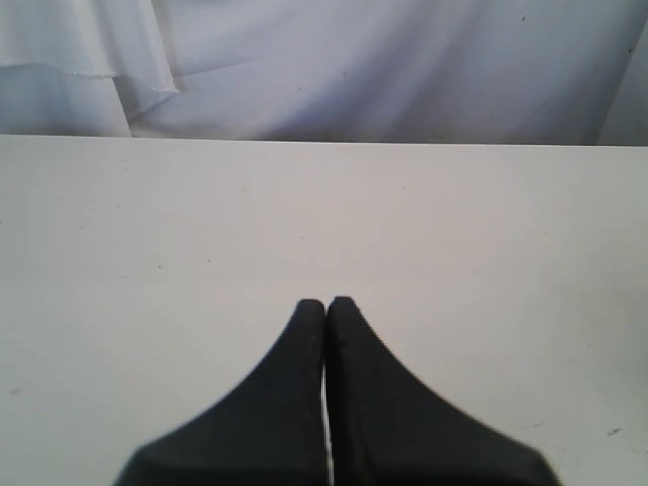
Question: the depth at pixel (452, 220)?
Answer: 20.4 in

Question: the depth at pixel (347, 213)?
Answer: 20.9 in

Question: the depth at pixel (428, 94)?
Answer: 33.4 in

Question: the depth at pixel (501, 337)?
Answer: 14.8 in

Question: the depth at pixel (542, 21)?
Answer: 30.9 in

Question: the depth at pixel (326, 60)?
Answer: 31.2 in

